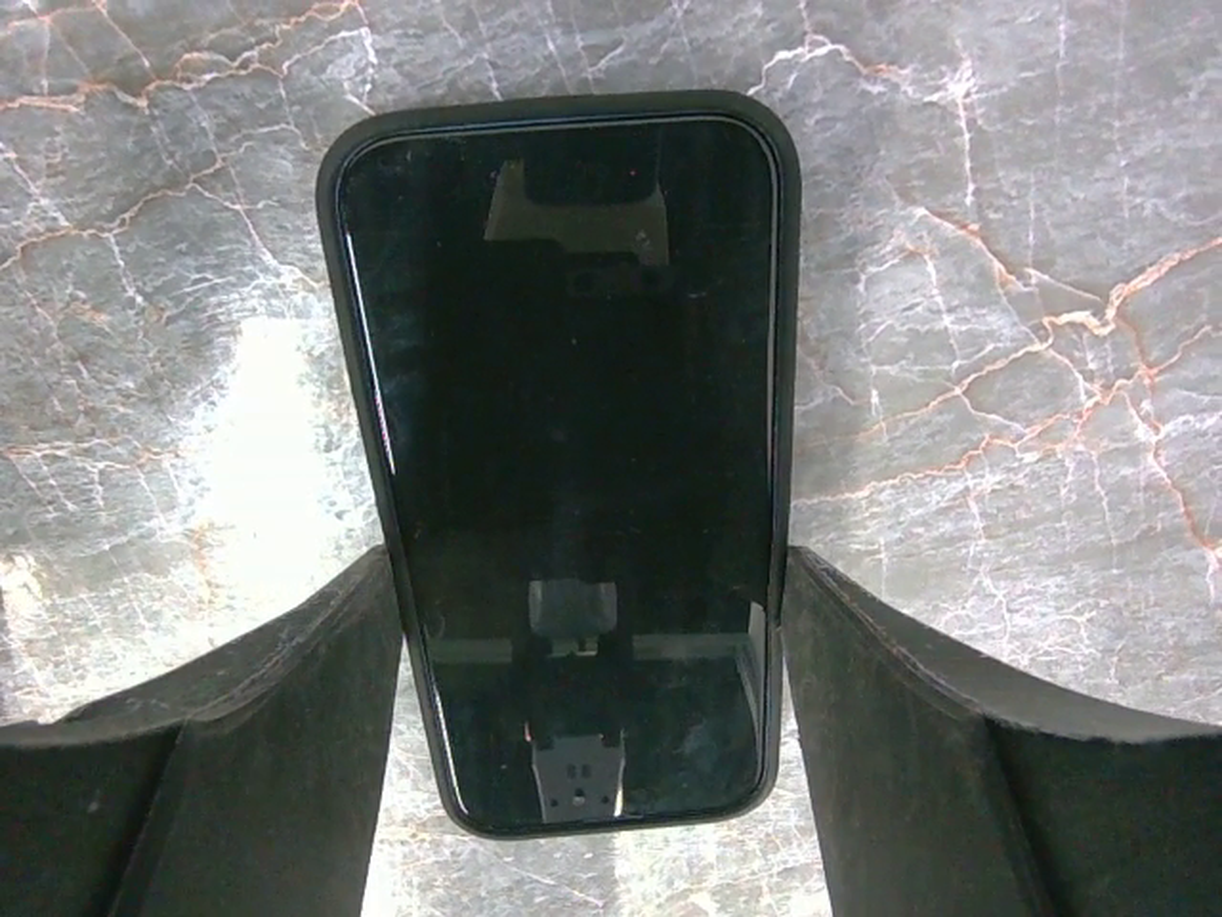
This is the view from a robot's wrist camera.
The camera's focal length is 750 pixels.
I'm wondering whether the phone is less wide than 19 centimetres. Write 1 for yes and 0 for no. 1
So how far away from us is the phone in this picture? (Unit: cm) It's about 12.4 centimetres away.
